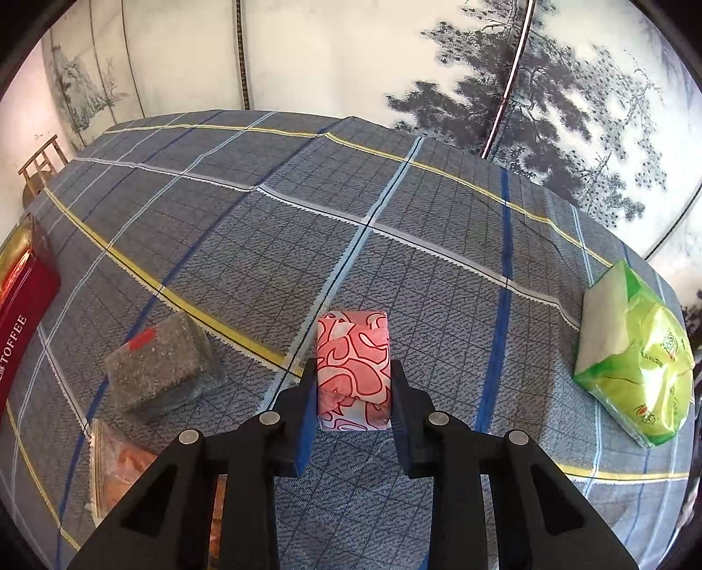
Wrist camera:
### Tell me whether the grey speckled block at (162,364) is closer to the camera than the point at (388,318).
Yes.

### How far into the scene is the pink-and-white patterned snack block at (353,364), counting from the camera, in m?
0.106 metres.

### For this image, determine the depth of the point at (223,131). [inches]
10.7 inches.

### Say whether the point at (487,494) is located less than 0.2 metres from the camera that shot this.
Yes.

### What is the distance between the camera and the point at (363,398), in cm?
10.1 centimetres.

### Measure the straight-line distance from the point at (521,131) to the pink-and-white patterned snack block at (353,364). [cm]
44.1 centimetres.

